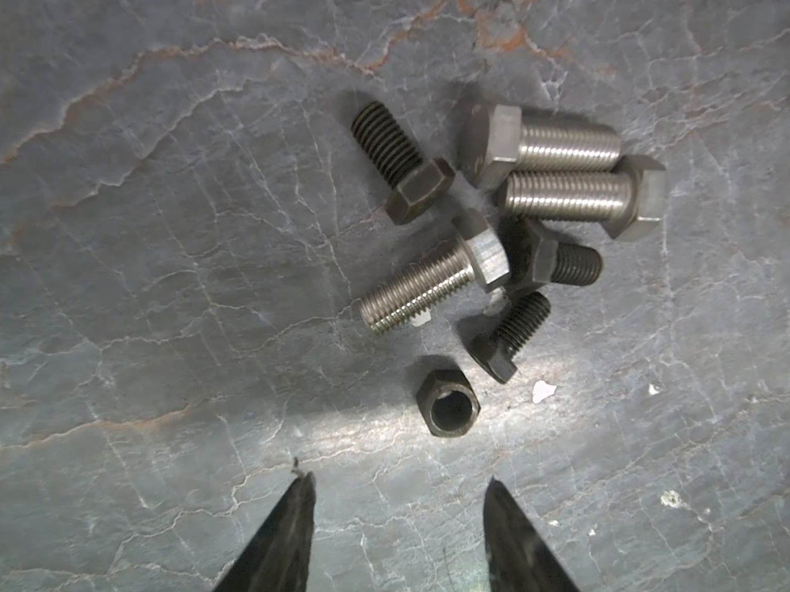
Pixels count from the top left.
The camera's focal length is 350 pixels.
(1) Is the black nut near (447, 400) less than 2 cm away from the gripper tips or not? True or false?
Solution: false
